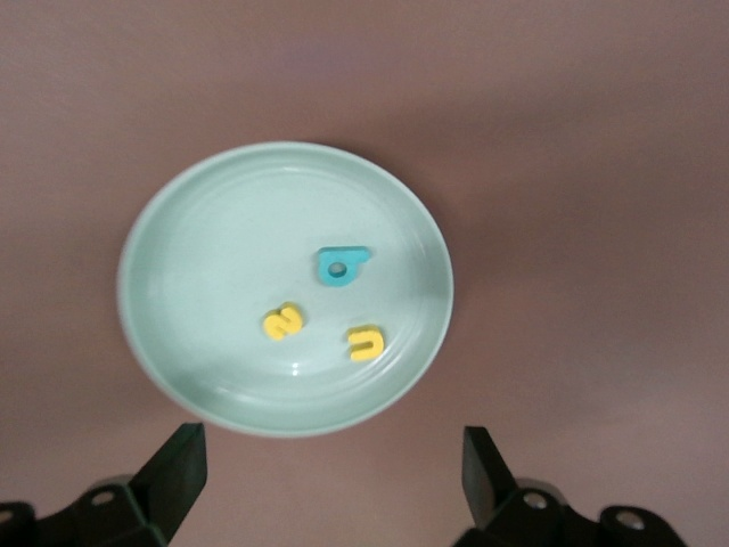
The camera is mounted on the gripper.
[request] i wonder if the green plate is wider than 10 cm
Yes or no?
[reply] Yes
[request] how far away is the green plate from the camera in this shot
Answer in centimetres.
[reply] 25.9 cm
